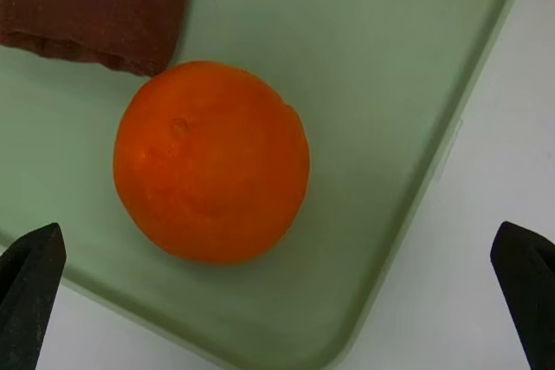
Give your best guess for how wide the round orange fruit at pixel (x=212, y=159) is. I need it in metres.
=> I'd put it at 0.072 metres.
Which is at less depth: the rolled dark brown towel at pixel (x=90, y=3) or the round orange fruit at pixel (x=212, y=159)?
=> The closer one is the round orange fruit.
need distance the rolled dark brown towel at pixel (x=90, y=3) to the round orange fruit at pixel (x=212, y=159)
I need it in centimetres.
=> Best guess: 9.3 centimetres.
